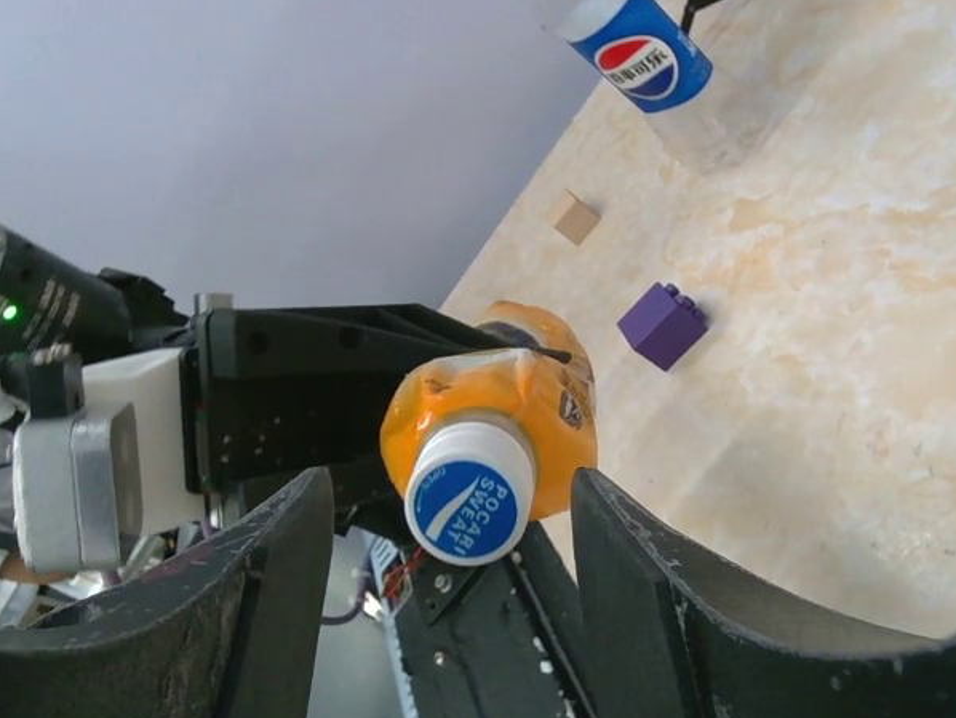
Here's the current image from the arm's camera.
Listing them left to right as the camera sees them, which should I name first, the purple cube at (662,325) or the white-blue cap at (469,496)?
the white-blue cap
Which way would a fan aimed from the white-blue cap at (469,496) at the purple cube at (662,325) push the air, right or left as seen by the camera?
right
If you convert top-origin pixel y to y-up coordinates using y' = height - y, which has the larger y', the purple cube at (662,325) or the white-blue cap at (469,496)?
the purple cube
Of the purple cube at (662,325) and the white-blue cap at (469,496), is the purple cube at (662,325) the one that isn't nearer the camera?
yes
